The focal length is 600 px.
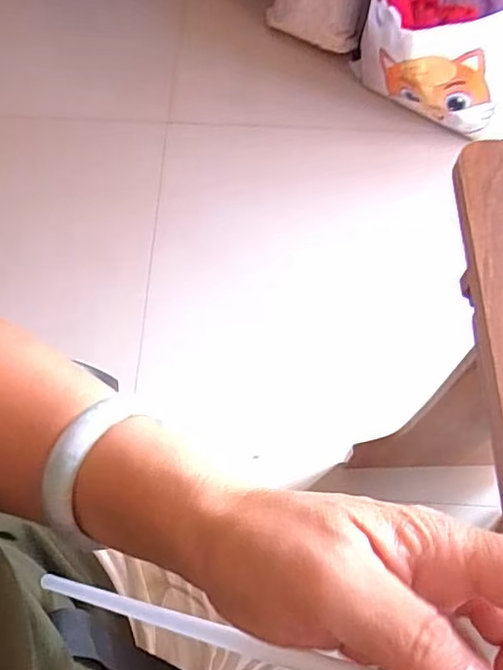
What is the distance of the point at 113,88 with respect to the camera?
1318 mm

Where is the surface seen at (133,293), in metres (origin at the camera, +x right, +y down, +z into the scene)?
(-0.277, -0.090, 1.417)

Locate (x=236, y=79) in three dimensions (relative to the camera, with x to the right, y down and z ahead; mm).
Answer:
(-34, -524, 1346)

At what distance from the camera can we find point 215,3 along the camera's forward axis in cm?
139.0

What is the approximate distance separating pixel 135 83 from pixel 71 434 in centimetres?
123.3

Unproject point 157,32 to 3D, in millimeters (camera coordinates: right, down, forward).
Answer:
(-201, -624, 1353)

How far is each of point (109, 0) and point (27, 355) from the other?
136.7 cm

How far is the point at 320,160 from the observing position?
1314 millimetres

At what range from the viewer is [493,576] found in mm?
164

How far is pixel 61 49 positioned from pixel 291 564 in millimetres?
1430

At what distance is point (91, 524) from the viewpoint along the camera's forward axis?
23.7 centimetres

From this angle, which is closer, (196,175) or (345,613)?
(345,613)

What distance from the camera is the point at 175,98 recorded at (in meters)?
1.327

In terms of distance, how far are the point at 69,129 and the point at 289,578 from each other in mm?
1307

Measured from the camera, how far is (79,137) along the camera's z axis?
1.309m

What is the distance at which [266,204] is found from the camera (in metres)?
1.331

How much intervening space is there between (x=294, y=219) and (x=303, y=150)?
0.451ft

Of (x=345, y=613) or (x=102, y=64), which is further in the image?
(x=102, y=64)

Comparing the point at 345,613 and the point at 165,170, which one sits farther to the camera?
the point at 165,170

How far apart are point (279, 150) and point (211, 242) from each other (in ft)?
0.775

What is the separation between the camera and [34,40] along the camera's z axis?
137.5cm
